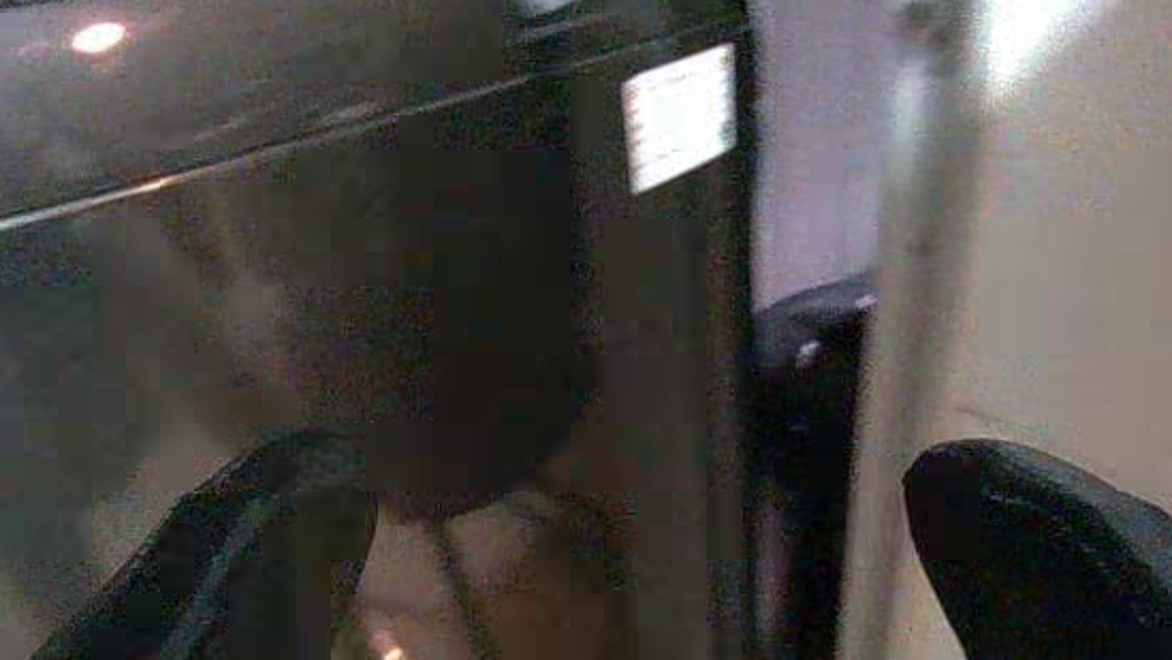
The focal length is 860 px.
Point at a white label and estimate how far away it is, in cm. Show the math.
Pixel: (677, 118)
Edges: (676, 61), (687, 171)
Apparent size = √((687 - 676)² + (171 - 61)²) = 111 px
True size ≈ 4.8 cm
Depth = focal length · true size / apparent size = 860 · 4.8 / 111 = 37.2 cm
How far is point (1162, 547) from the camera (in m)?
0.068
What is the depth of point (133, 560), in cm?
6.9
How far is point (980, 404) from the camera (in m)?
0.349
